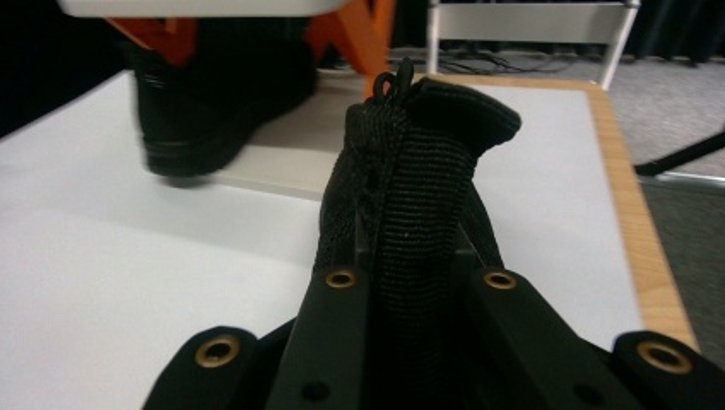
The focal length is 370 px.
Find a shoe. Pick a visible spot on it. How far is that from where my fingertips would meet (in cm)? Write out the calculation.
Where the fingertips would meet: at (391, 226), depth ≈ 11.2 cm
Shoe: at (207, 99), depth ≈ 36.5 cm
Forward = object depth - fingertip depth = 36.5 - 11.2 = 25.3 cm
Right of the fingertips ≈ -16.1 cm
Down from the fingertips ≈ -11.0 cm
Straight-line distance = √(forward² + right² + down²) = √(25.3² + (-16.1)² + (-11.0)²) = 31.9 cm
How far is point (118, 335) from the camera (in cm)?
25.7
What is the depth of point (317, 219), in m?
0.328
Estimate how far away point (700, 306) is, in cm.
88.4
